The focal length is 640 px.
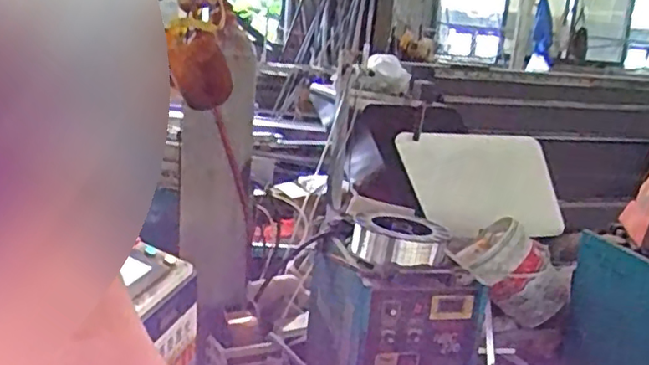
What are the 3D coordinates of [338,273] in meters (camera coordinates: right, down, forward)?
(0.041, 0.270, 1.893)

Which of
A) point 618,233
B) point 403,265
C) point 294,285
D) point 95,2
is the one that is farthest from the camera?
point 294,285

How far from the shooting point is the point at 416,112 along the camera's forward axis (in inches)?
102.86

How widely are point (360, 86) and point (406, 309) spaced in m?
1.26

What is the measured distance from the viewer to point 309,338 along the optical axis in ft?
7.80

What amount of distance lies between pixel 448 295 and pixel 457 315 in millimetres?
64

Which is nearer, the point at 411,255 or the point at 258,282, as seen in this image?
the point at 411,255

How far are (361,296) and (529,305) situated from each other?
1034 mm

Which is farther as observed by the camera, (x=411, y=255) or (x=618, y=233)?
(x=618, y=233)

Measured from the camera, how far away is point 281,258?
2794 millimetres

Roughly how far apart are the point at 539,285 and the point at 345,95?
3.733 feet

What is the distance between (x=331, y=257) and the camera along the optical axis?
1.93 metres

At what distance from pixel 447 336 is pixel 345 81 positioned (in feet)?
4.37

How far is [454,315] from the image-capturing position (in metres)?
1.79

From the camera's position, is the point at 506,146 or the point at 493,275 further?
the point at 506,146

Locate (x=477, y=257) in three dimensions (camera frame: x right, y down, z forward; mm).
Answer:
(603, 296, 2512)

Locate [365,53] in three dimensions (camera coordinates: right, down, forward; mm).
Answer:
(172, -536, 2640)

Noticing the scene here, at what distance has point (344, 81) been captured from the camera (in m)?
2.82

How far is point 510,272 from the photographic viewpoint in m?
2.46

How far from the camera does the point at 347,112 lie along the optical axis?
9.135 feet

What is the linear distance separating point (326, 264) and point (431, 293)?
35.0 centimetres

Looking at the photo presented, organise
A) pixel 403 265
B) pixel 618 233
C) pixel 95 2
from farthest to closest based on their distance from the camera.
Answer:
pixel 618 233 → pixel 403 265 → pixel 95 2

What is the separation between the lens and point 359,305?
1804 mm
